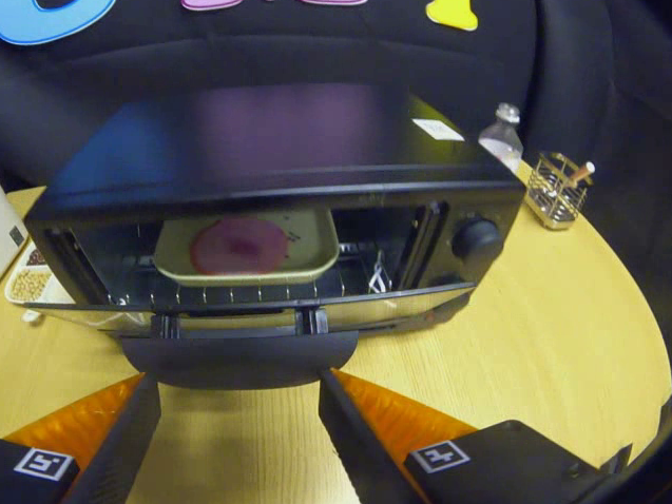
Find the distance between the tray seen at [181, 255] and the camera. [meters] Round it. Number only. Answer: 0.27
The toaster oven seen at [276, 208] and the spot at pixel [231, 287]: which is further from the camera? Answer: spot at pixel [231, 287]
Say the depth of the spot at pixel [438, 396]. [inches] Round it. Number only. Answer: 11
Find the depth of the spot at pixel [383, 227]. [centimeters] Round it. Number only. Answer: 31
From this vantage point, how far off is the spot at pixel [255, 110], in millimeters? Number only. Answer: 251
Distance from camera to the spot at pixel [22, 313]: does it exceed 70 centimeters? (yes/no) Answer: no
